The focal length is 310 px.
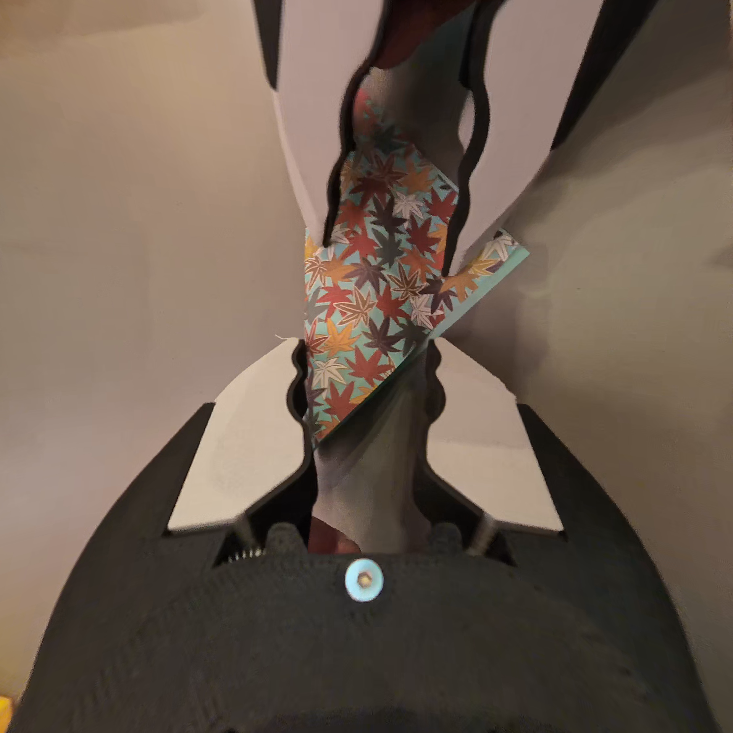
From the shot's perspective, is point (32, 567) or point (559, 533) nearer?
point (559, 533)

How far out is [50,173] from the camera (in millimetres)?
192

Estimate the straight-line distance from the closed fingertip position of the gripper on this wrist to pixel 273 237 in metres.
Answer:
0.080

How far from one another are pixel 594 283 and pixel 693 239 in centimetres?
4.1

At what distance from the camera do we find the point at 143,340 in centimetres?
17.7

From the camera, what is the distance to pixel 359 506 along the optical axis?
5.97 inches

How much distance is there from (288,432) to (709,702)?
0.202 meters

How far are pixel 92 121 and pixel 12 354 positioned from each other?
0.152m

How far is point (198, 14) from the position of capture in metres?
0.177

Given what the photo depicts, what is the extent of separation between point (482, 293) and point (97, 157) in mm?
240

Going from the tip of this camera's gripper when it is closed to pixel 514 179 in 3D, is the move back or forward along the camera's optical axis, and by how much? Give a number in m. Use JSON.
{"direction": "back", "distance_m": 0.037}

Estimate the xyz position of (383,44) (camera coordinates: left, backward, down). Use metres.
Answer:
(-0.005, -0.092, -0.096)

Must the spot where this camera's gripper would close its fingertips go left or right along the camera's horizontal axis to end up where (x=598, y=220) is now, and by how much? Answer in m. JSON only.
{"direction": "right", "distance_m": 0.103}

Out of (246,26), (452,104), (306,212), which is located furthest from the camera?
(246,26)

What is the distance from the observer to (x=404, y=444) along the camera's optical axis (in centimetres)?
14.9

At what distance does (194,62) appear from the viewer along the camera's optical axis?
176mm

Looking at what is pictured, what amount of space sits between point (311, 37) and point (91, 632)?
0.466ft

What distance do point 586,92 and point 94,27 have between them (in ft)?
0.931

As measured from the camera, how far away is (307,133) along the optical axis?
104 millimetres

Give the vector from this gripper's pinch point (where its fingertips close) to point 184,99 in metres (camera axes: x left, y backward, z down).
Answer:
(0.105, -0.034, -0.143)

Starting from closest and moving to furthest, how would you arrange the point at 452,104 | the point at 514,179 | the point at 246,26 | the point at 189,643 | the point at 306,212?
the point at 189,643, the point at 514,179, the point at 306,212, the point at 452,104, the point at 246,26

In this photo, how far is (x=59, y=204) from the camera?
190mm

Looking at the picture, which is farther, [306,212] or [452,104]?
[452,104]

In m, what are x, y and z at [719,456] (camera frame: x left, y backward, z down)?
(-0.144, -0.125, 0.037)

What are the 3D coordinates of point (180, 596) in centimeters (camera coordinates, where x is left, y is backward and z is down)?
(2.9, -4.7, 3.5)

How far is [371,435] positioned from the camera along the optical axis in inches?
5.98
